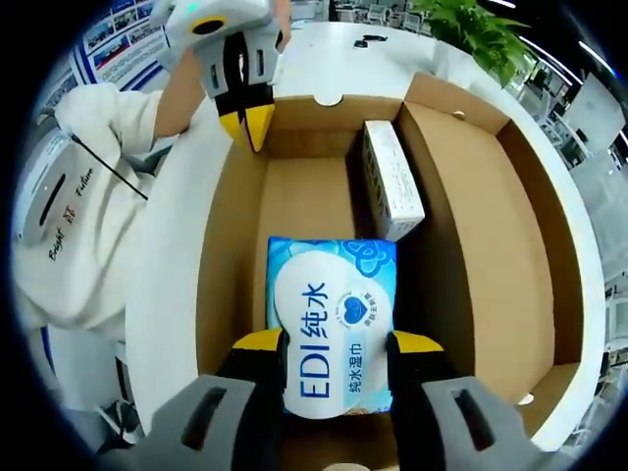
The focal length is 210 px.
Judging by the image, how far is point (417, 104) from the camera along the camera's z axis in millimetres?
166

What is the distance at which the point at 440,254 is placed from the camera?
12.9 centimetres

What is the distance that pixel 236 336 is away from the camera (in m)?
0.136

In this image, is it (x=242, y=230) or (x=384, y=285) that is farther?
(x=242, y=230)

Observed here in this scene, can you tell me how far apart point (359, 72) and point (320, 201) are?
391mm

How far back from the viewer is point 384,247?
0.463ft

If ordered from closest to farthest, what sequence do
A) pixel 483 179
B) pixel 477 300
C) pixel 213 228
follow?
1. pixel 477 300
2. pixel 213 228
3. pixel 483 179

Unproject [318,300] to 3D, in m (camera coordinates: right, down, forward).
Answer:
(-0.007, 0.036, 0.118)

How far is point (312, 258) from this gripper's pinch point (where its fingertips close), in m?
0.049

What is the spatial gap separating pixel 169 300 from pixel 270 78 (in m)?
0.248

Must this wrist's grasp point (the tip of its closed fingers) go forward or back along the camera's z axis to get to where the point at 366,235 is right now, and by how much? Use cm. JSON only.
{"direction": "forward", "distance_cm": 7.7}

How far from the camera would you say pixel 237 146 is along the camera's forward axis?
0.481ft

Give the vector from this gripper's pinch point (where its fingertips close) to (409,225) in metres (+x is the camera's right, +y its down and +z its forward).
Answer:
(0.049, -0.066, 0.023)

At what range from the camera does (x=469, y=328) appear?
0.303 feet

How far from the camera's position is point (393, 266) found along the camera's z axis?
13.5 cm

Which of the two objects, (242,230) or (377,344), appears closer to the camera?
(377,344)

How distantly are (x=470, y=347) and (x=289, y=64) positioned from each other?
62.7 centimetres

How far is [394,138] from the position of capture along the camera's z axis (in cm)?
17.3

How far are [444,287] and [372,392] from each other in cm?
8.2

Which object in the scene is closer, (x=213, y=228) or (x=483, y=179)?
(x=213, y=228)

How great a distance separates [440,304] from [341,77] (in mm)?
461

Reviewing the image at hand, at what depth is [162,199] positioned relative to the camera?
22.3 cm

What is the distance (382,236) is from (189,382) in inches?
9.83

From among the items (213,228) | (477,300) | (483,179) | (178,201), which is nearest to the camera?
(477,300)

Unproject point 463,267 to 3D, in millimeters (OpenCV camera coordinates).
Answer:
(79, 17, 105)

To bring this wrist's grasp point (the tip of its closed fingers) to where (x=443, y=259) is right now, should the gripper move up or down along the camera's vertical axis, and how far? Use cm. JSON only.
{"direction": "up", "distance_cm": 4.2}

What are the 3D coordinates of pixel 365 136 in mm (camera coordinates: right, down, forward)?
(36, -106, 193)
